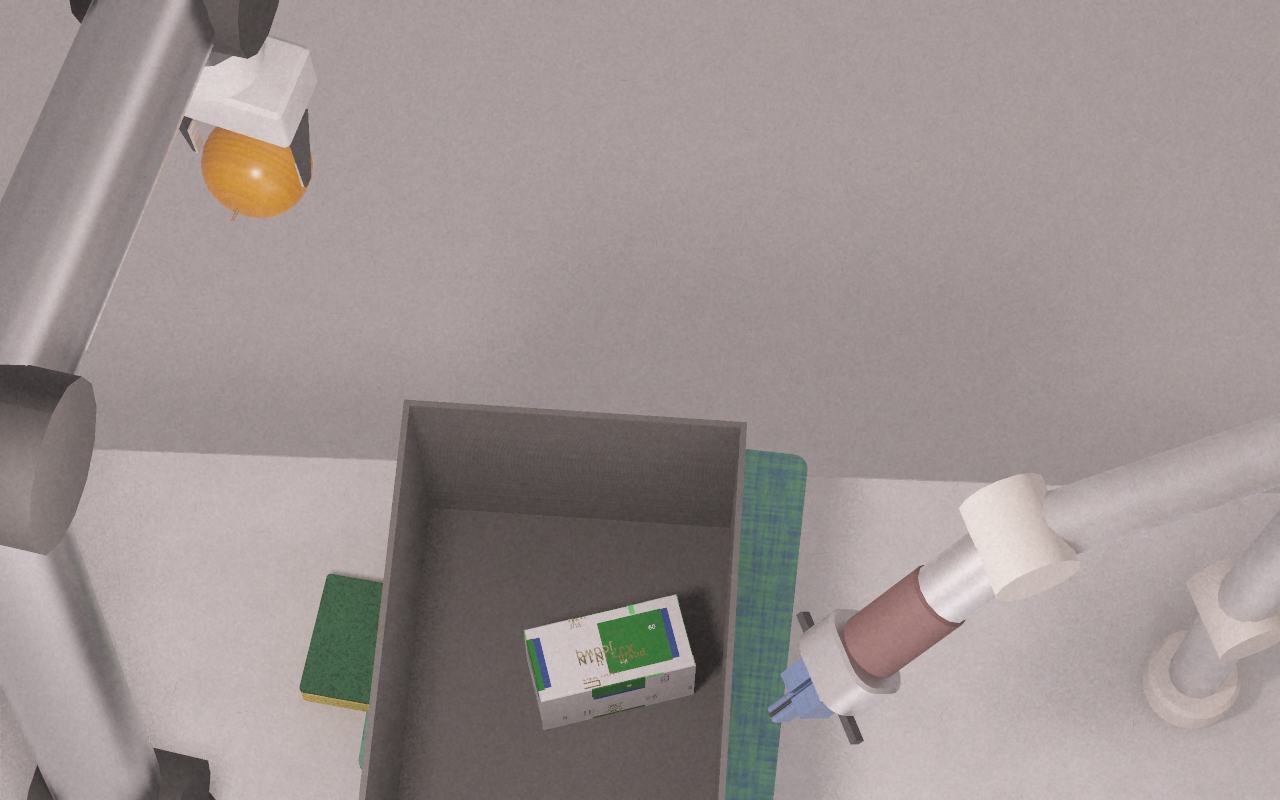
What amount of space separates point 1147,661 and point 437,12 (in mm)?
1403

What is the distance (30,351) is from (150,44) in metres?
0.22

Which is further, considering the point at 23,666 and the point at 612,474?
the point at 612,474

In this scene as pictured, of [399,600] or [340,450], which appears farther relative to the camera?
[340,450]

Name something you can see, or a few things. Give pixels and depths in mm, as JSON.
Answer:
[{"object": "box", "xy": [610, 661], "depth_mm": 2089}]

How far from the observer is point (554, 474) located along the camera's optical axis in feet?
7.00

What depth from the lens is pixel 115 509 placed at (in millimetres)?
2226

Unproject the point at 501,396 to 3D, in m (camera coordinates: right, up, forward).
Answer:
(-0.156, 0.004, 3.011)

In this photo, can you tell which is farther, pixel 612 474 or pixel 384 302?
pixel 384 302

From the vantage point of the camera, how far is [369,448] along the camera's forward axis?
9.795 feet

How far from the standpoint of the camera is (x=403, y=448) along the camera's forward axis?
6.596 ft

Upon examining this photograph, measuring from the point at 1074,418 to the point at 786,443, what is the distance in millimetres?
325

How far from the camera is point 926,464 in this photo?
298.1cm

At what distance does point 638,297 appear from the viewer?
3060 mm

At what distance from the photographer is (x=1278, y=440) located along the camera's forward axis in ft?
5.42

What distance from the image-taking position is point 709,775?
7.004 ft

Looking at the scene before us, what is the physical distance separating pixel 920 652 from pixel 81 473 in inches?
22.16

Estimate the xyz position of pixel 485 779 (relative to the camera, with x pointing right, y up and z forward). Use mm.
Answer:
(-123, -302, 2133)
